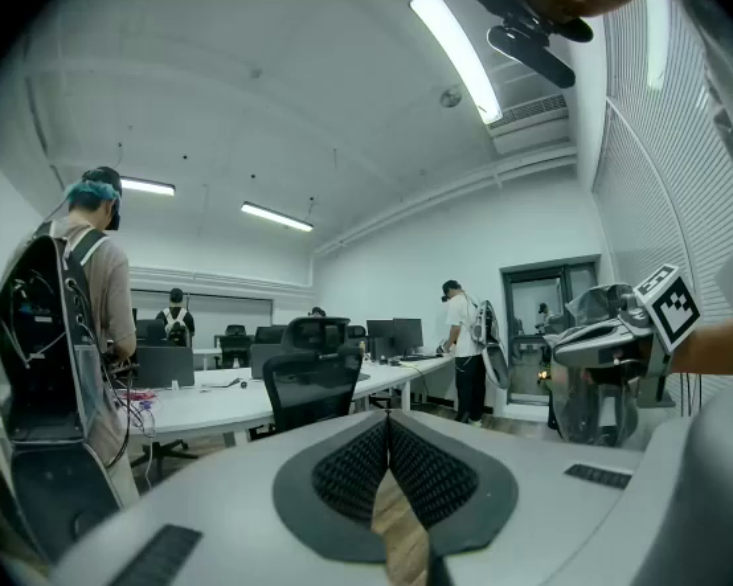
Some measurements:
**Question:** How far does the long white table @ (x=221, y=405) lie from the point of view of this shot? Write 'none' for anything that's not in the picture.
**Answer:** 0.8 m

**Question:** distance from camera to the surface at (x=246, y=241)?
**Answer:** 3.8 m

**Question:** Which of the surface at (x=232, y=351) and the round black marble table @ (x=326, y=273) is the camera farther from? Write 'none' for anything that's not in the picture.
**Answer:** none

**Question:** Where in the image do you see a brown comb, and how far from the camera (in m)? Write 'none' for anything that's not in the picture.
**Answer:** none

**Question:** Could you estimate how far the surface at (x=209, y=347) is from the camera?
**Answer:** 3.5 m

